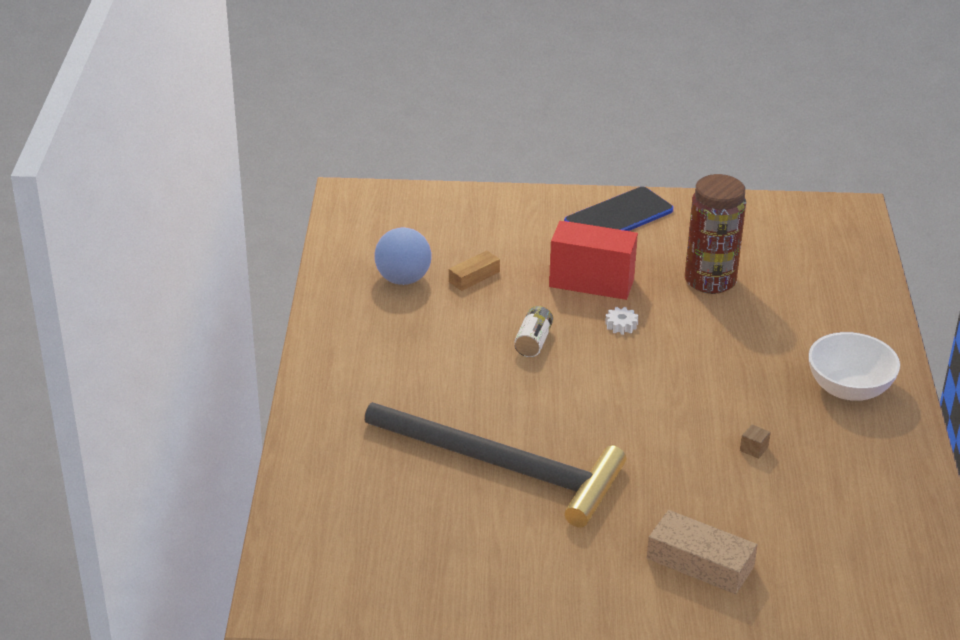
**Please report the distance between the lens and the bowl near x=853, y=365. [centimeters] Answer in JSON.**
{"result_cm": 209}

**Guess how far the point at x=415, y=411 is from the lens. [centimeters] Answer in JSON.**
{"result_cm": 202}

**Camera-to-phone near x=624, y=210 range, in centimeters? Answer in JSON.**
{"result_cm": 235}

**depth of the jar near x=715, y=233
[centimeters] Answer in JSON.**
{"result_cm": 215}

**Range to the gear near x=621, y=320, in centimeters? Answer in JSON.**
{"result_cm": 214}

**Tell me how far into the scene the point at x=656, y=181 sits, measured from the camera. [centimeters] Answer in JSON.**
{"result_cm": 389}

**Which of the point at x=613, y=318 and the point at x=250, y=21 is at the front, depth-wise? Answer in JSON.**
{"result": "point at x=613, y=318"}

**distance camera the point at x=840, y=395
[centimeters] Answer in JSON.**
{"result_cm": 202}

